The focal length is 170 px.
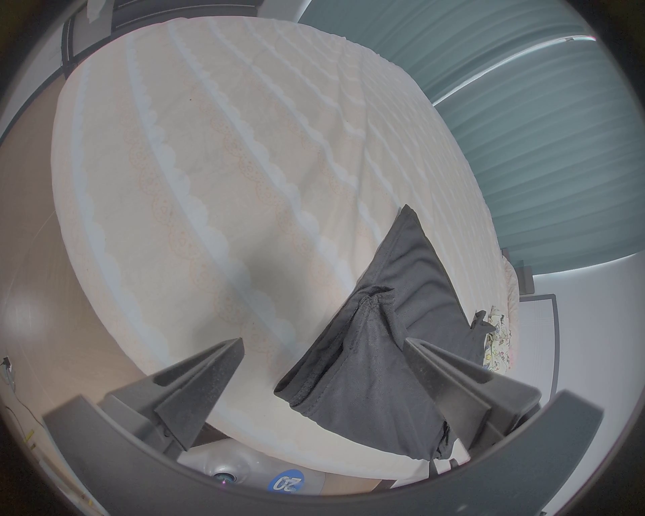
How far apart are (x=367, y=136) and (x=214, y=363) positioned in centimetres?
31.8

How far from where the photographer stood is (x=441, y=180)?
385 mm

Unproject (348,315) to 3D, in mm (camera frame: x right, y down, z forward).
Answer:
(25, 53, 158)

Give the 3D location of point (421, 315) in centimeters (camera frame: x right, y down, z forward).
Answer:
(13.9, 8.0, 21.7)

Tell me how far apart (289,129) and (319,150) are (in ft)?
0.13

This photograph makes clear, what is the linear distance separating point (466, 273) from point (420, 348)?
1.427ft

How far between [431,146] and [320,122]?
1.419ft

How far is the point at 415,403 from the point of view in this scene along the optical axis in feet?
0.62

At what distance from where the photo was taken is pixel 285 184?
15.2cm

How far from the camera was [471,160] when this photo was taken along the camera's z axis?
3.247 ft

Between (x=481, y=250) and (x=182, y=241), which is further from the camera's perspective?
(x=481, y=250)

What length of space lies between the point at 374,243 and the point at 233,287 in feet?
0.50

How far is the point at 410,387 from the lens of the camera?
18.6cm

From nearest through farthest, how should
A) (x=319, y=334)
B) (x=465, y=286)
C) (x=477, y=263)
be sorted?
(x=319, y=334), (x=465, y=286), (x=477, y=263)

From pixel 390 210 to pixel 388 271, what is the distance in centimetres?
8.9

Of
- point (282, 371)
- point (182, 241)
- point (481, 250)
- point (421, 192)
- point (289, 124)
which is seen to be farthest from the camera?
point (481, 250)

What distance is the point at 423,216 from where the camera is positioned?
279mm

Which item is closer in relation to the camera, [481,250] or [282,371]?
[282,371]

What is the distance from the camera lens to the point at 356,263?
178 mm

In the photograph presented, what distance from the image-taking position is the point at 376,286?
0.591 feet

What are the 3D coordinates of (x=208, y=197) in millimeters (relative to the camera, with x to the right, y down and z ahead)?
(-86, -47, 116)

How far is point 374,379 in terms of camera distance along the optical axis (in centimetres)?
15.8

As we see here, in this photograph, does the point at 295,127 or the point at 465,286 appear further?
the point at 465,286
